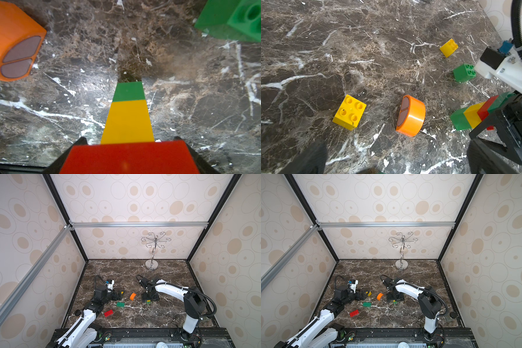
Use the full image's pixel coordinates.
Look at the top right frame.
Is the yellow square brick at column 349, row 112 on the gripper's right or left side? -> left
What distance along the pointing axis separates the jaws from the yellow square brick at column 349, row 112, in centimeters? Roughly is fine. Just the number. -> 8
